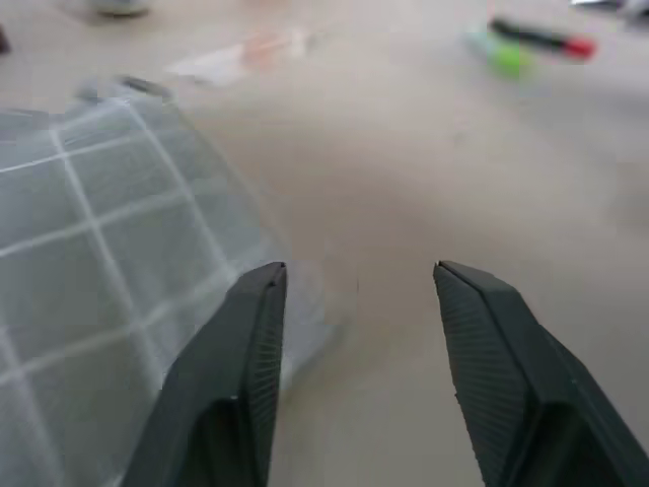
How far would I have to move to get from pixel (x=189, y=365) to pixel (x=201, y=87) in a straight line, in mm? Looks like 268 mm.
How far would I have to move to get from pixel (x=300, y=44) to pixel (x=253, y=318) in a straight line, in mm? Looks like 368 mm.
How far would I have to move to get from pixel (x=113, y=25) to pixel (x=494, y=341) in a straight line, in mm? Looks like 443 mm.
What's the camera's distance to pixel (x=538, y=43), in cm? Depth: 45.1 cm.
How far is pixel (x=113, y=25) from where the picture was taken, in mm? 373 mm or so.
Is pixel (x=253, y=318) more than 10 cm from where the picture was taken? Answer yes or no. no
